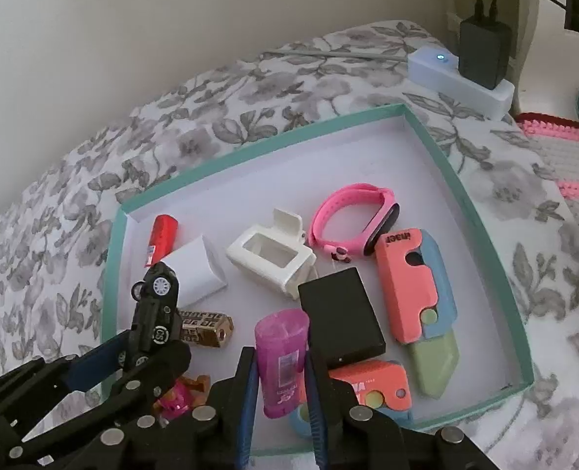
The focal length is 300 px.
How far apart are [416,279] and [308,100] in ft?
0.751

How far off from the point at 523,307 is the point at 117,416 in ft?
0.770

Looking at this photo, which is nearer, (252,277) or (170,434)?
(170,434)

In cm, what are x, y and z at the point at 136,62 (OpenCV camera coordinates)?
(-25.7, -31.3, 41.7)

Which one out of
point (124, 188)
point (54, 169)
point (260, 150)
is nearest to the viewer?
point (260, 150)

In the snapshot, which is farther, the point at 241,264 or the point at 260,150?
the point at 260,150

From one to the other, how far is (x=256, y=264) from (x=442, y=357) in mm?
126

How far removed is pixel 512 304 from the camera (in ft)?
0.444

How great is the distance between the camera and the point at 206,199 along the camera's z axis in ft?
0.899

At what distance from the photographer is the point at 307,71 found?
34.3 centimetres

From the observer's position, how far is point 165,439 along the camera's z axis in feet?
0.193

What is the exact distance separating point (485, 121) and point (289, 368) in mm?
283

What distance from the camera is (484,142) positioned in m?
0.224

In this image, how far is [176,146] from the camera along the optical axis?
1.070 feet

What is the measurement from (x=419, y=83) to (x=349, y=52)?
117 mm

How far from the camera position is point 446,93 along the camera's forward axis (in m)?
0.261

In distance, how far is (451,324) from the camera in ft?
0.487

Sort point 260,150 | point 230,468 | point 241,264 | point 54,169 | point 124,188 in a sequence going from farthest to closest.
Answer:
point 54,169 → point 124,188 → point 260,150 → point 241,264 → point 230,468

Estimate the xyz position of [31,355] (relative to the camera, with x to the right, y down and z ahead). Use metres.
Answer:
(-0.341, 0.144, 0.265)

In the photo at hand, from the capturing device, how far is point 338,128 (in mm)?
247

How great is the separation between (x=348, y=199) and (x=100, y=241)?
0.927ft

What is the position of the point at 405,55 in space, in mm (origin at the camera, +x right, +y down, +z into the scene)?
(147, -234, 316)

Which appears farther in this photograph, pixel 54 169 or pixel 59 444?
pixel 54 169
